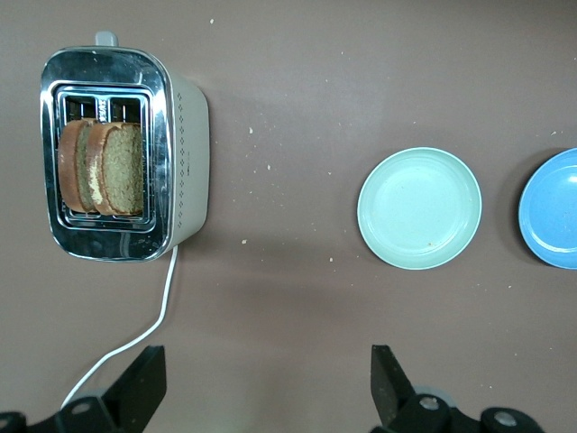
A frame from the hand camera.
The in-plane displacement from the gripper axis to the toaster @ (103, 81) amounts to 19.9 cm to the left and 19.6 cm up.
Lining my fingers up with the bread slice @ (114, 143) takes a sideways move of 18.2 cm to the left.
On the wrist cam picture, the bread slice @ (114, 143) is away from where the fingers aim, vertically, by 12.6 cm up.
